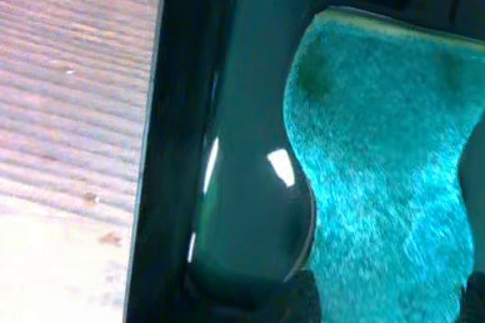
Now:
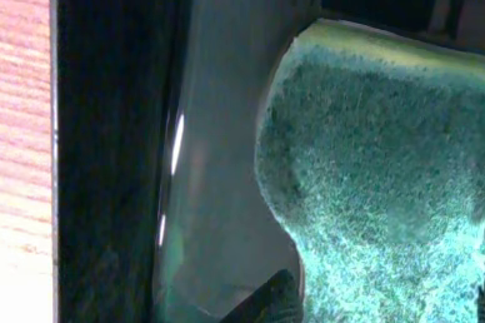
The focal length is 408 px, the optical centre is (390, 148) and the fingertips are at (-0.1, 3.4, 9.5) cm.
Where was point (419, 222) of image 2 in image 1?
[405, 151]
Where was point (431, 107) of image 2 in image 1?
[413, 62]
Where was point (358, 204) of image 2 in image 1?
[360, 138]
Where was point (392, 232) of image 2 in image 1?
[385, 160]
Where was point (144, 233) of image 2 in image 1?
[191, 173]
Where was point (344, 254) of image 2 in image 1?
[348, 183]
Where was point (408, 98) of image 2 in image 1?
[396, 55]
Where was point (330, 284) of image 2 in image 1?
[338, 212]
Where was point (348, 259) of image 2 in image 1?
[351, 187]
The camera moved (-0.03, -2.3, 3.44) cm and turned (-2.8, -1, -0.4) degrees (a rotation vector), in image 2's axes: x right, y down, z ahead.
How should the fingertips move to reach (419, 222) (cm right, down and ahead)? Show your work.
Match in image 1: (405, 151)
Lens distortion: small
Corrected for the turn = (405, 151) rotated by (2.8, 1, 0.4) degrees = (412, 131)
Shift in y = 131 - 222 = -91 px
Pixels from centre = 131 - 148 = -17 px
Depth = (focal length × move down - pixels from centre × move ahead) / shift = (408 × (-2.3) - (-17) × 3.44) / (-91) = (-938.4 - (-58.48)) / (-91) = -879.92 / (-91) = 9.7 cm
Right of the camera = (x - centre x) × depth / focal length = (419 - 390) × 9.7 / 408 = 0.7 cm
Down from the camera = (y - centre y) × depth / focal length = (222 - 148) × 9.7 / 408 = 1.8 cm
From the fingertips = (right, down, depth) - fingertips = (0.7, 1.8, 9.7) - (-0.1, 3.4, 9.5) = (0.8, -1.6, 0.2) cm
Between the fingers? maybe
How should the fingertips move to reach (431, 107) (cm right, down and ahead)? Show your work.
Match in image 1: (413, 62)
Lens distortion: small
Corrected for the turn = (413, 62) rotated by (2.8, 1, 0.4) degrees = (421, 41)
Shift in y = 41 - 107 = -66 px
Pixels from centre = 41 - 148 = -107 px
Depth = (focal length × move down - pixels from centre × move ahead) / shift = (408 × (-2.3) - (-107) × 3.44) / (-66) = (-938.4 - (-368.08)) / (-66) = -570.32 / (-66) = 8.6 cm
Right of the camera = (x - centre x) × depth / focal length = (431 - 390) × 8.6 / 408 = 0.9 cm
Down from the camera = (y - centre y) × depth / focal length = (107 - 148) × 8.6 / 408 = -0.9 cm
From the fingertips = (right, down, depth) - fingertips = (0.9, -0.9, 8.6) - (-0.1, 3.4, 9.5) = (1.0, -4.3, -0.9) cm
Between the fingers? no
